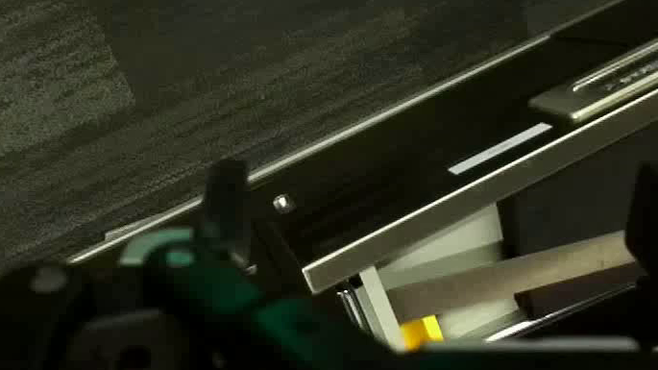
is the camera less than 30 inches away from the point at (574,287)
Yep
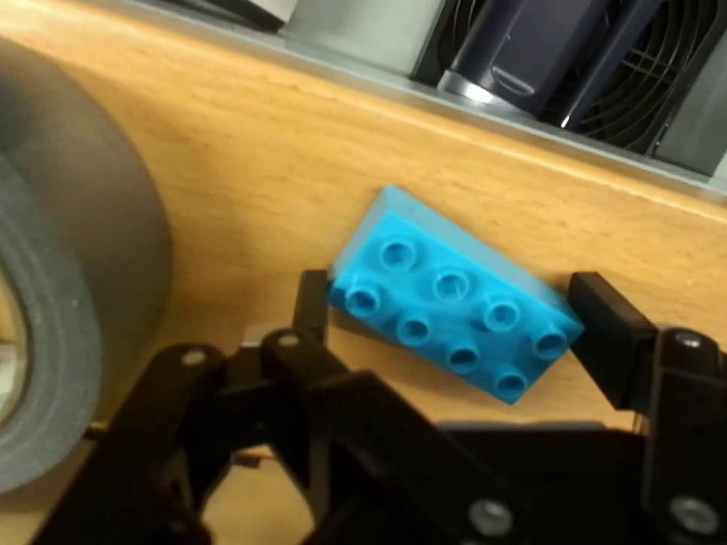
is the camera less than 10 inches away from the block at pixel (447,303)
Yep
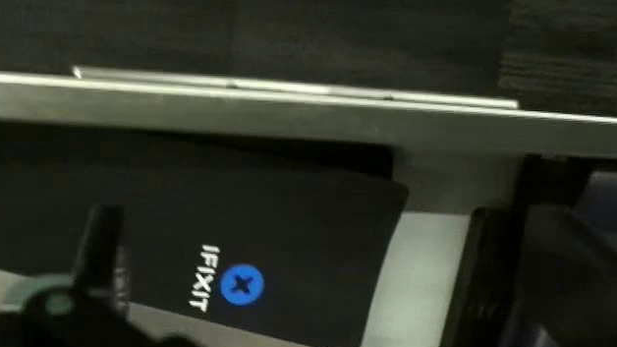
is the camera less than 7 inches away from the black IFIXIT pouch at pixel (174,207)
Nope
